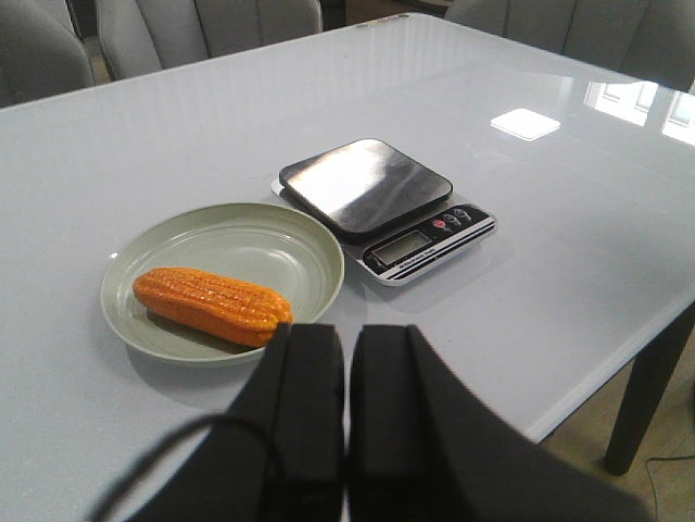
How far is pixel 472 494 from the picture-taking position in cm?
6.2

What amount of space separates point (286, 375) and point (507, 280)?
0.413 metres

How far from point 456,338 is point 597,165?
34.1 centimetres

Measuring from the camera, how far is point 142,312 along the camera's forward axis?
431 mm

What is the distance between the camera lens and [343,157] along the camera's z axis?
576mm

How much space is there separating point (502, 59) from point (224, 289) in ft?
2.340

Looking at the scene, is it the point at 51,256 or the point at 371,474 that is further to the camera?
the point at 51,256

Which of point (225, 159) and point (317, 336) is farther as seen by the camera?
point (225, 159)

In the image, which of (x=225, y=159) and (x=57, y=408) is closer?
(x=57, y=408)

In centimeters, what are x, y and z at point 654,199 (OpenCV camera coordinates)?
(32.9, -4.0, 57.7)

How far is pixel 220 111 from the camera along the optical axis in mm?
762

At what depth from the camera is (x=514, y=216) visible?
21.76 inches

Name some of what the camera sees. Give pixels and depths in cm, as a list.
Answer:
- green plate (308,256): 48.6 cm
- corn (212,305): 39.5 cm

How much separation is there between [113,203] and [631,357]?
0.515 m

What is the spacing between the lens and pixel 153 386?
386mm

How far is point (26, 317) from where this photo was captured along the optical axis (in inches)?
17.44

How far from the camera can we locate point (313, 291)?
0.450 m

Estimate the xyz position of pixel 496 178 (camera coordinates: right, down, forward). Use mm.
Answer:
(170, -66, 612)
